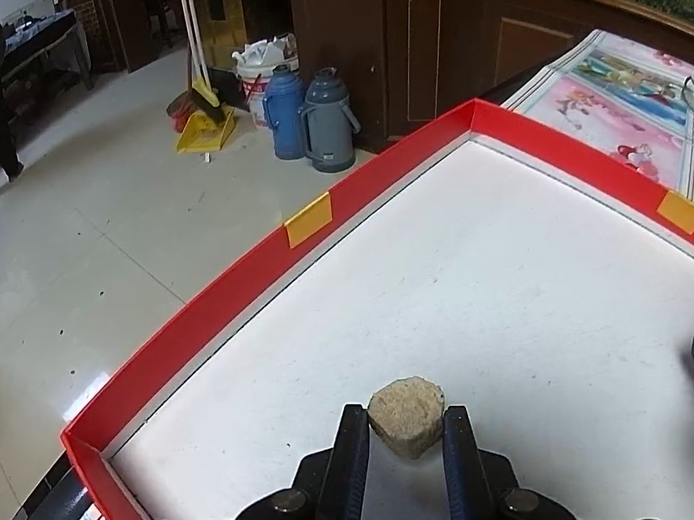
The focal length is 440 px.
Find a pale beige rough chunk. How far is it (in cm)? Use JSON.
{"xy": [407, 409], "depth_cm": 11.9}
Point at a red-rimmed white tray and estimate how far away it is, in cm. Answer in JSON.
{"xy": [493, 260], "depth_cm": 18.3}
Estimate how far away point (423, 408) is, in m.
0.12
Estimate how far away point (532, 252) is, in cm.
18.8
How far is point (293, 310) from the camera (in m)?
0.16
